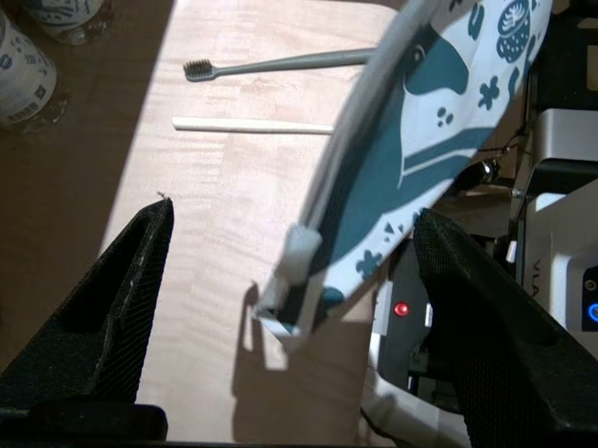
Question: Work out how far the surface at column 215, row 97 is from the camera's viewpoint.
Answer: 329 millimetres.

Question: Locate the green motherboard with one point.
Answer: Can't see any green motherboard.

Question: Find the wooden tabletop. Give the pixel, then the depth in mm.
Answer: column 230, row 205, 305 millimetres

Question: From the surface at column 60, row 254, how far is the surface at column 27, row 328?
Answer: 61 millimetres.

